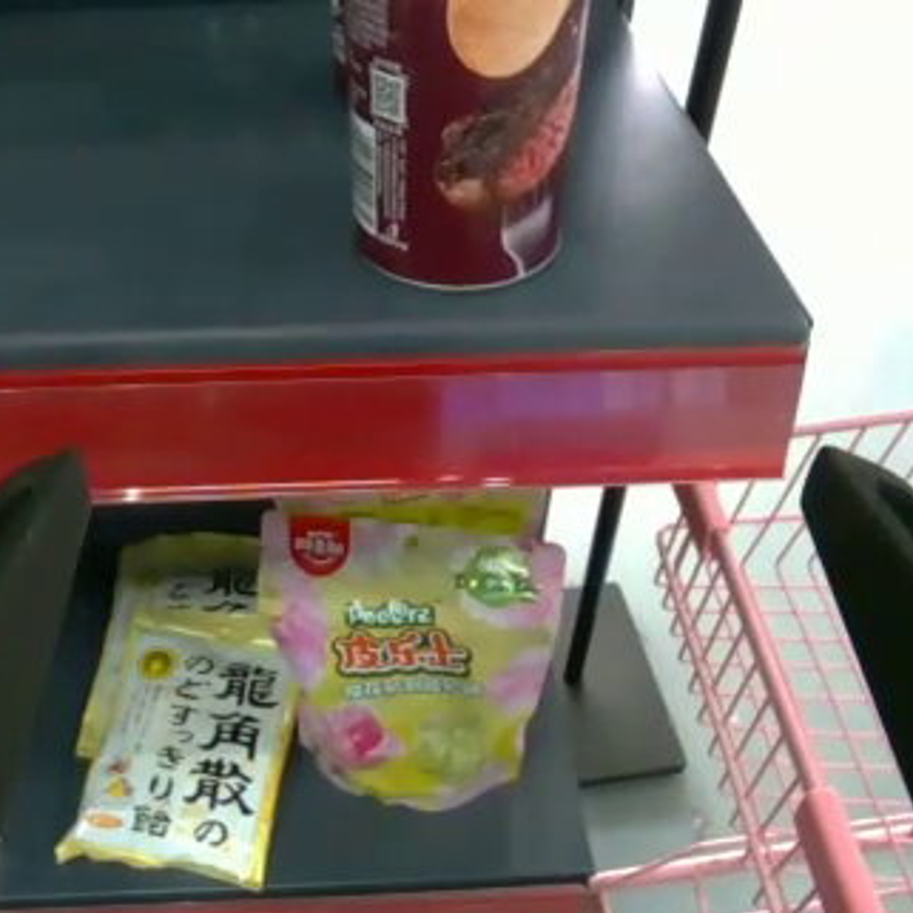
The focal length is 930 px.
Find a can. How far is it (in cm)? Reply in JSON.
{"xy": [465, 66], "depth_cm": 23.8}
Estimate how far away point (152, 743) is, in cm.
64.2
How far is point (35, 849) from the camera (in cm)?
60.7
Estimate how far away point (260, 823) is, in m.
0.619
